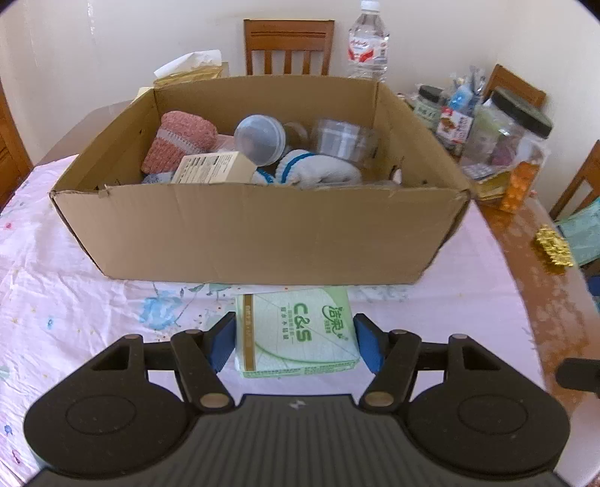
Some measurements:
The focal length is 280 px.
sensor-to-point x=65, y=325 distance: 185 mm
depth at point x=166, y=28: 864 mm
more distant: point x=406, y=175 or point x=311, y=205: Point x=406, y=175
